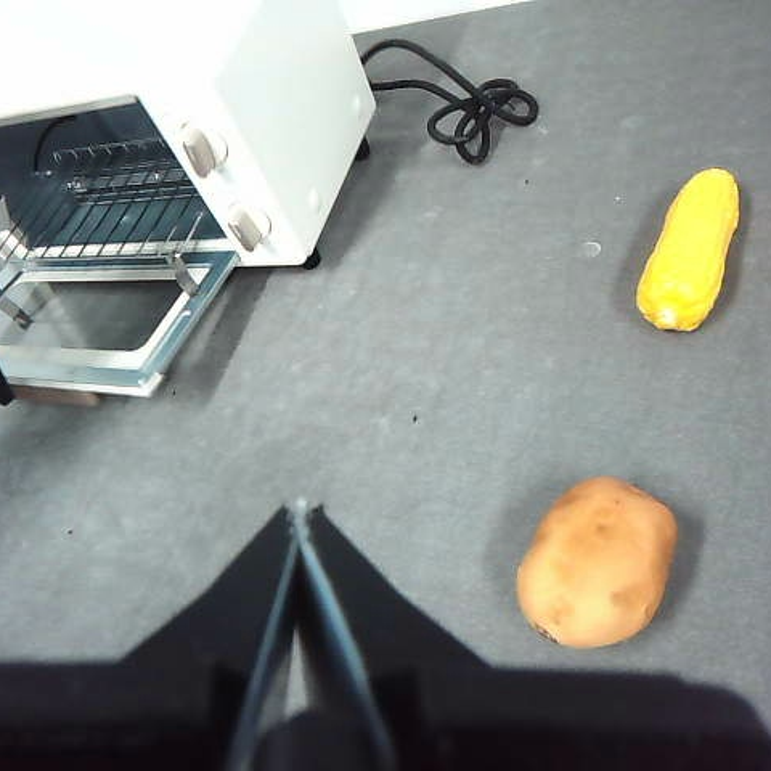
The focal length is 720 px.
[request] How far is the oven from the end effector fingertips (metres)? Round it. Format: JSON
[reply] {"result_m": 0.42}
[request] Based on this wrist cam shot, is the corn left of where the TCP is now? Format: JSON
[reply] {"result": false}
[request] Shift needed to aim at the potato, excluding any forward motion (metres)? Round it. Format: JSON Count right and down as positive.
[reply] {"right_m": 0.14, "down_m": 0.13}
